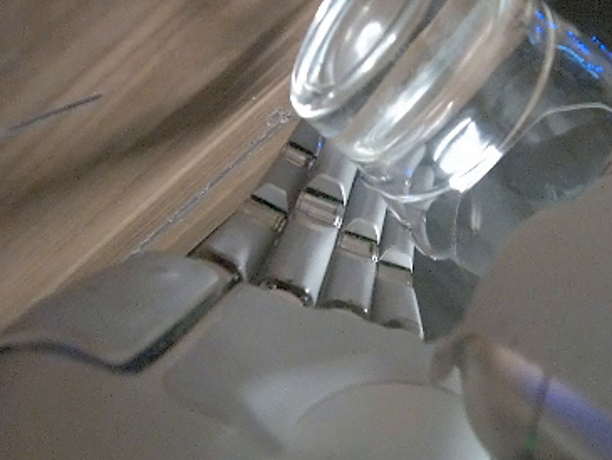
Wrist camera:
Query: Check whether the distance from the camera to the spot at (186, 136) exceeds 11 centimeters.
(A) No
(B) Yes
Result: B
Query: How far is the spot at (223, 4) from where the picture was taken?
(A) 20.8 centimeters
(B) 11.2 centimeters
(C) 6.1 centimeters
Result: B
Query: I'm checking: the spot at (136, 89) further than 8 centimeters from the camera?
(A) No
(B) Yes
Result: B
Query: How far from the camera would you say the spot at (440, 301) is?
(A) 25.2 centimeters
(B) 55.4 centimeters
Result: B
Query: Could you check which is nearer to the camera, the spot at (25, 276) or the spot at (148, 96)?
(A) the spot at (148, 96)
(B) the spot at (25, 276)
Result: A
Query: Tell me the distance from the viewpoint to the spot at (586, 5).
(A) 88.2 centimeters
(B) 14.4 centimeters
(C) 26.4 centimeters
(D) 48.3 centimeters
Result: D
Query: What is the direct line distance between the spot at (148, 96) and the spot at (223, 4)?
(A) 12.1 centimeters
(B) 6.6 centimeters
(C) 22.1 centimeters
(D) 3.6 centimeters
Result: D
